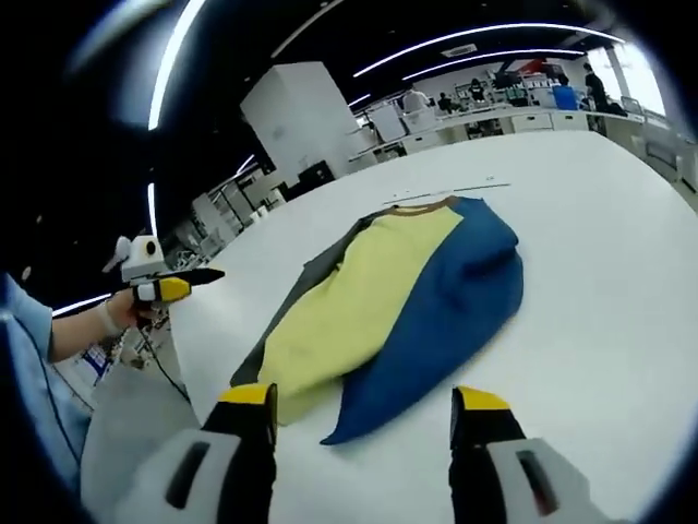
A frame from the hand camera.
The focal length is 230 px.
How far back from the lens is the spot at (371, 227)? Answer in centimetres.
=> About 42.6 centimeters.
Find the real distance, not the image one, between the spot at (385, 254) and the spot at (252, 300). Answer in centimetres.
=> About 30.7 centimeters.
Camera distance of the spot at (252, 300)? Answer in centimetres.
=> About 45.1 centimeters.
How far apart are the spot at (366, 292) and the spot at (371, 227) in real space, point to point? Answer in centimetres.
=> About 19.1 centimeters.
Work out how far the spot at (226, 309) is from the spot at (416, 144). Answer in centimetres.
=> About 228.3 centimeters.
